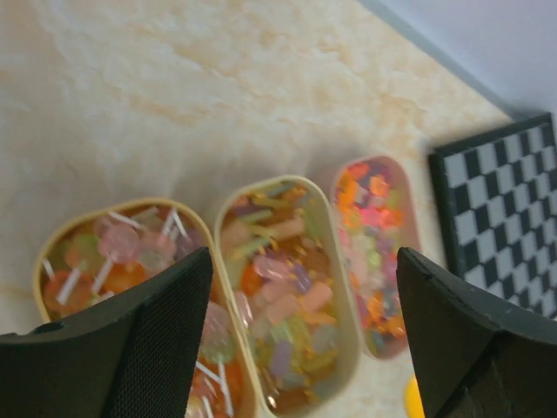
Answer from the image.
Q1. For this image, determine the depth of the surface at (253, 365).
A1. 10.7 in, roughly.

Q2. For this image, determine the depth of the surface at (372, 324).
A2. 14.1 in, roughly.

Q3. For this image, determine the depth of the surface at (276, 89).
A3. 13.1 in, roughly.

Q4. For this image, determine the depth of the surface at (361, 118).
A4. 15.1 in, roughly.

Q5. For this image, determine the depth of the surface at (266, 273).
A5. 11.5 in, roughly.

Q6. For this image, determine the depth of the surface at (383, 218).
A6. 14.4 in, roughly.

